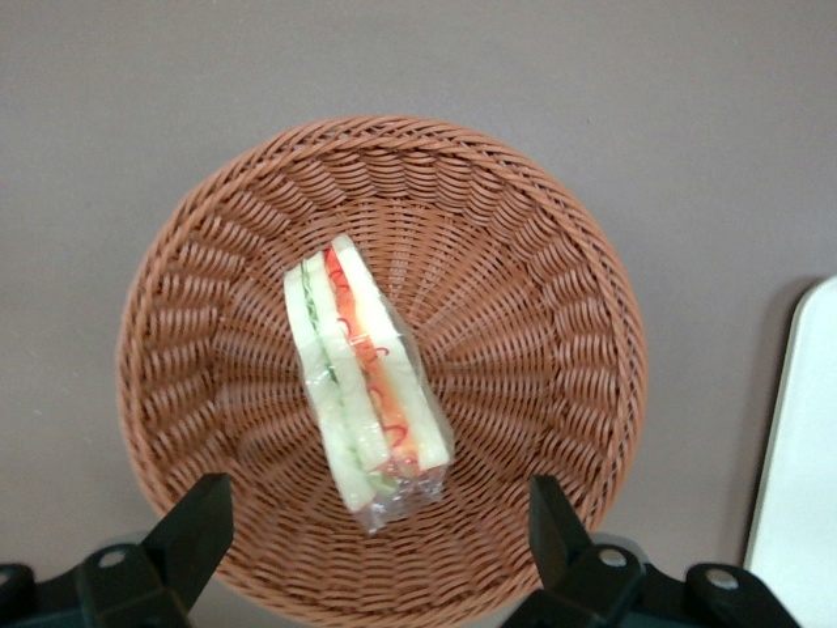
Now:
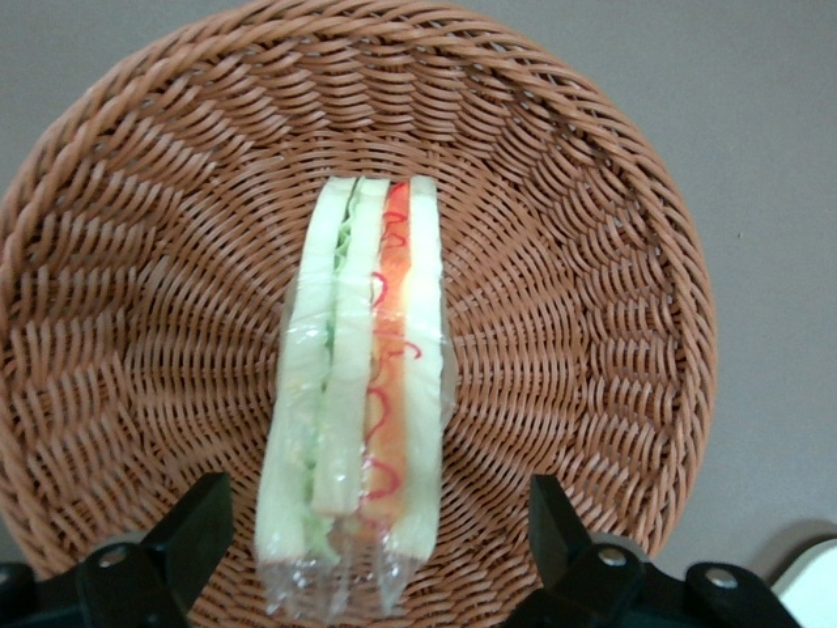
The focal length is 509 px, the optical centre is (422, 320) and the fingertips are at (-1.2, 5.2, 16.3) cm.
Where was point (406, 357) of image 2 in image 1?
[380, 358]
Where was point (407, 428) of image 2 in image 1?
[397, 398]
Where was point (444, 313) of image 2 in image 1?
[395, 317]
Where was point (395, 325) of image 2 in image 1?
[365, 342]
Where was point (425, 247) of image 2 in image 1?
[361, 283]
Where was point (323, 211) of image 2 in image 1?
[291, 296]
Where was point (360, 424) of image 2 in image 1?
[369, 411]
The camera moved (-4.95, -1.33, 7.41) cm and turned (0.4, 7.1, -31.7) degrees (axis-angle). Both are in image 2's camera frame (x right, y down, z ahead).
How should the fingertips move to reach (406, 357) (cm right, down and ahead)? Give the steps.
In image 1: (380, 358)
Lens distortion: small
With the camera's turn undone = (380, 358) rotated by (-0.4, -7.1, 31.7) degrees = (304, 317)
Disparity in x = 304 − 406 = -102 px
Pixels from centre = 304 − 422 = -118 px
Depth = (focal length × move right − pixels from centre × move ahead) / disparity = (509 × (-4.95) − (-118) × 7.41) / (-102) = (-2519.55 − (-874.38)) / (-102) = -1645.17 / (-102) = 16.1 cm
Right of the camera = (x − centre x) × depth / focal length = (406 − 422) × 16.1 / 509 = -0.5 cm
Down from the camera = (y − centre y) × depth / focal length = (357 − 320) × 16.1 / 509 = 1.2 cm
From the fingertips = (right, down, depth) − fingertips = (-0.5, 1.2, 16.1) − (-1.2, 5.2, 16.3) = (0.7, -4.0, -0.2) cm
Between the fingers? no
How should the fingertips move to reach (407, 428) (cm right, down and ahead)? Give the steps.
In image 1: (397, 398)
Lens distortion: small
With the camera's turn undone = (397, 398) rotated by (-0.4, -7.1, 31.7) degrees = (297, 360)
Disparity in x = 297 − 407 = -110 px
Pixels from centre = 297 − 422 = -125 px
Depth = (focal length × move right − pixels from centre × move ahead) / disparity = (509 × (-4.95) − (-125) × 7.41) / (-110) = (-2519.55 − (-926.25)) / (-110) = -1593.3 / (-110) = 14.5 cm
Right of the camera = (x − centre x) × depth / focal length = (407 − 422) × 14.5 / 509 = -0.4 cm
Down from the camera = (y − centre y) × depth / focal length = (428 − 320) × 14.5 / 509 = 3.1 cm
From the fingertips = (right, down, depth) − fingertips = (-0.4, 3.1, 14.5) − (-1.2, 5.2, 16.3) = (0.8, -2.1, -1.8) cm
Between the fingers? no
